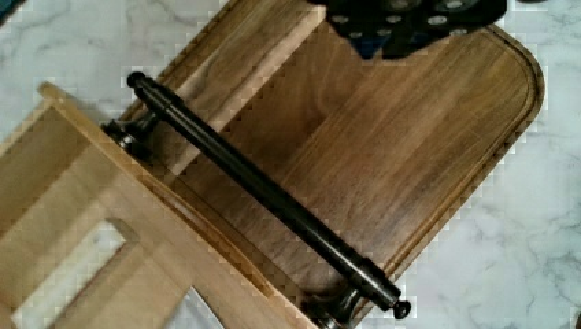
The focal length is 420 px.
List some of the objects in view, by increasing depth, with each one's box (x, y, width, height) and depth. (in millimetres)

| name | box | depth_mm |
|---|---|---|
| white rectangular block | [11, 221, 115, 108] | 367 |
| brown wooden board | [151, 0, 393, 303] | 406 |
| wooden drawer | [0, 84, 311, 244] | 417 |

